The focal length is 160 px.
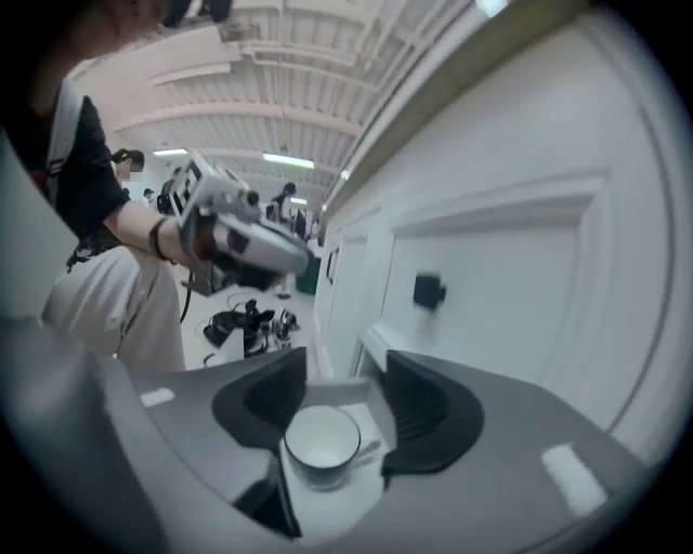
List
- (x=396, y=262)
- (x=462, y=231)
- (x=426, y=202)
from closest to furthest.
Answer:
1. (x=462, y=231)
2. (x=426, y=202)
3. (x=396, y=262)

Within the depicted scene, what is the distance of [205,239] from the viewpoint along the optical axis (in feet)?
0.462

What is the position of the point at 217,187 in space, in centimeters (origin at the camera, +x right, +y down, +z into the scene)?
(-14.0, -9.4, 13.5)

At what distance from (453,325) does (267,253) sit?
0.179 meters

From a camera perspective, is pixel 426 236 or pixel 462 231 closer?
pixel 462 231

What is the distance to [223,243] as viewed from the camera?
145mm

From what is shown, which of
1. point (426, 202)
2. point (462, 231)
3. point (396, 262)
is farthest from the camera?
point (396, 262)

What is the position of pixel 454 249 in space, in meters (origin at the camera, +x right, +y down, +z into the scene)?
(0.093, -0.022, 0.127)

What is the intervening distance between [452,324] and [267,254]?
17.8 cm

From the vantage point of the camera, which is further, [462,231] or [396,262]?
[396,262]

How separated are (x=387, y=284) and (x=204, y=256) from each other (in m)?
0.231

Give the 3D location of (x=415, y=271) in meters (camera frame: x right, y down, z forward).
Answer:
(0.076, -0.004, 0.175)

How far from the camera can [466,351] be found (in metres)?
0.102

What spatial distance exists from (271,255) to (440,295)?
0.162m

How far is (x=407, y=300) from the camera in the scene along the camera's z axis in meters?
0.181

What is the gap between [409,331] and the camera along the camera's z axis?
16.9cm

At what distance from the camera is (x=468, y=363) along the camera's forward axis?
98 millimetres

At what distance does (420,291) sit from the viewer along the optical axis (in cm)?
14.6

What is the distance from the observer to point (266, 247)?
0.148m

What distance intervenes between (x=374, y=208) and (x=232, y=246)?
24.7 cm

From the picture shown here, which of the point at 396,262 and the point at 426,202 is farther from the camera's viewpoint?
the point at 396,262

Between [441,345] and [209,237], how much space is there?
252mm

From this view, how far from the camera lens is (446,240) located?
0.448ft
